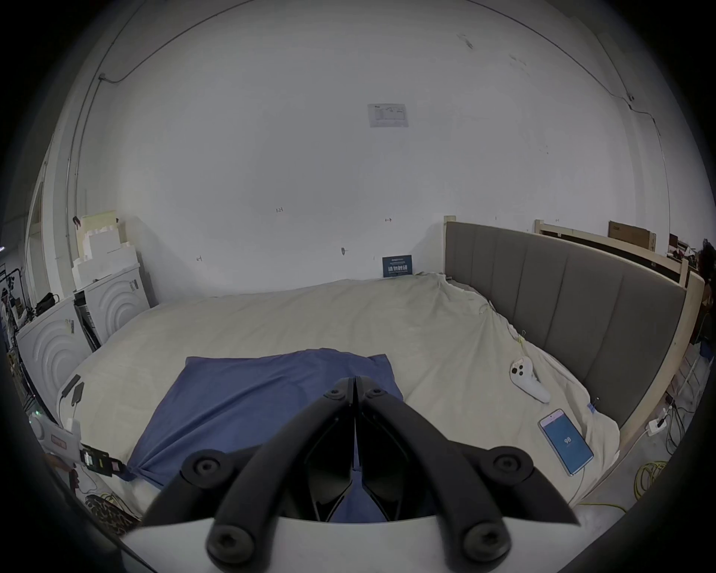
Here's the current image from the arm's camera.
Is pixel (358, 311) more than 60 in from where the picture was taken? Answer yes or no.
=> No
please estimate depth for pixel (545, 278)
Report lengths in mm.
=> Approximately 410 mm
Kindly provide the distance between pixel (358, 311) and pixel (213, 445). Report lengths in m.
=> Approximately 0.655 m
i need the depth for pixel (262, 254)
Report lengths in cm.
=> Approximately 118.1 cm
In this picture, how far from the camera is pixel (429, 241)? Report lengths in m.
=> Approximately 1.201 m
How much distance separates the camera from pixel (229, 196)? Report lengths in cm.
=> Approximately 105.3 cm
